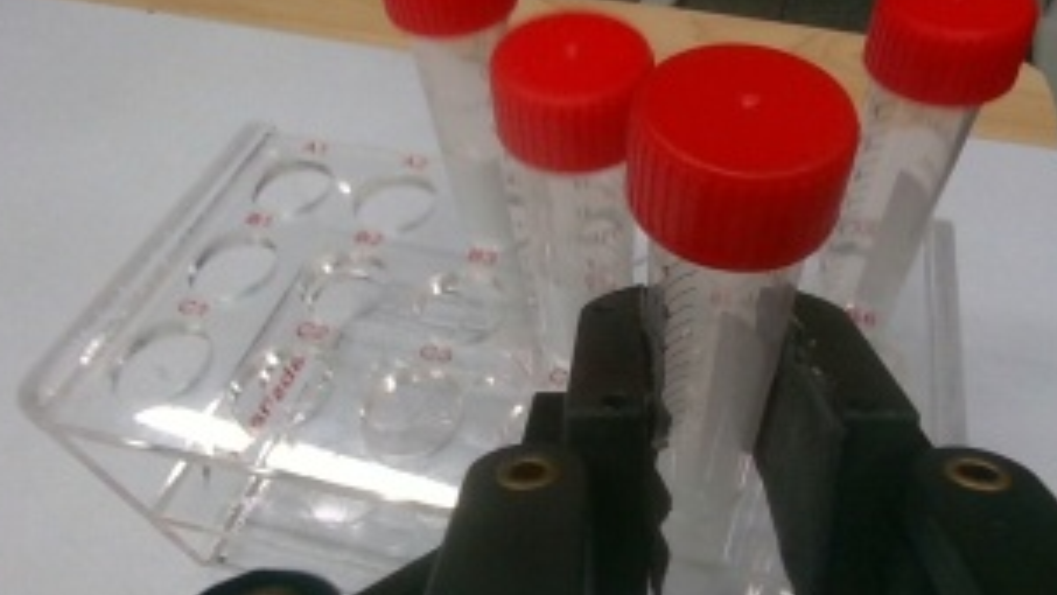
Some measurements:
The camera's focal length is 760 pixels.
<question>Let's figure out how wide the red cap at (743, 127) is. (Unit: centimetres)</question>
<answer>1.6 cm</answer>
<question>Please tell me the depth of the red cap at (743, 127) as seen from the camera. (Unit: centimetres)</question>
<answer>5.4 cm</answer>
